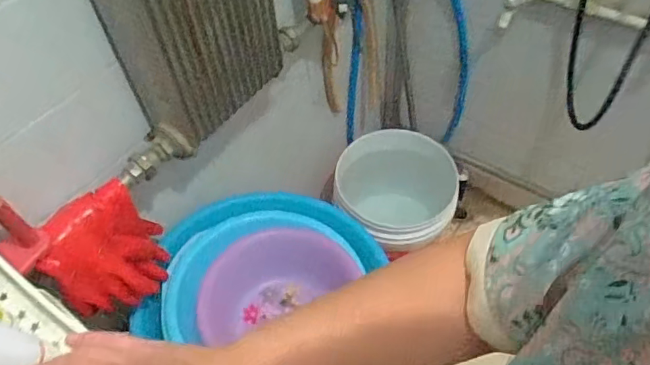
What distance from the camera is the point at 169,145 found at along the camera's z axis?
828mm

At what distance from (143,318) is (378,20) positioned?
0.782 m

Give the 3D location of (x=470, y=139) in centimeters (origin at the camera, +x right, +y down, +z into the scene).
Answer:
(40.1, -11.8, 144.5)

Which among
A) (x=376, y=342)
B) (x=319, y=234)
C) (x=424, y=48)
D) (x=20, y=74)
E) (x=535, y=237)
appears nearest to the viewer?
(x=535, y=237)

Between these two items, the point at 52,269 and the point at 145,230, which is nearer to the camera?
the point at 52,269

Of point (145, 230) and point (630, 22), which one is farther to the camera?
point (630, 22)

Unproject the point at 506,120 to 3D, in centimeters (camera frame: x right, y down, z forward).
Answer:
(46.9, -16.0, 136.0)

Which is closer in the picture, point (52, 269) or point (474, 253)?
point (474, 253)

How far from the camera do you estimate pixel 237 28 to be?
0.804 metres

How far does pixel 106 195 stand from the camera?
2.513 feet

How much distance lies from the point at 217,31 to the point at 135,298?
42.5 centimetres

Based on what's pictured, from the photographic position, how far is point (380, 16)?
3.820ft

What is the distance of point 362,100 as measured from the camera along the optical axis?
4.651 feet

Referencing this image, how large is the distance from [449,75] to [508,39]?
0.346 m

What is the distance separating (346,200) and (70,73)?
797 millimetres

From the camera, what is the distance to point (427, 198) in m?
1.453

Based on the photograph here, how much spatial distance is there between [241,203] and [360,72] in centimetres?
48.1

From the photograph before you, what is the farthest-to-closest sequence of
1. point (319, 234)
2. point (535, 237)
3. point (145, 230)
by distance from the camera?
1. point (319, 234)
2. point (145, 230)
3. point (535, 237)

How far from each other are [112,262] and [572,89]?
3.308 feet

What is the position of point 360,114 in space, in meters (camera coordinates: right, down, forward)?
(0.098, -0.189, 1.463)

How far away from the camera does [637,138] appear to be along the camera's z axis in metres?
1.331

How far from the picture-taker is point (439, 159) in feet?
4.664

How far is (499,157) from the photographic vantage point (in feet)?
4.841
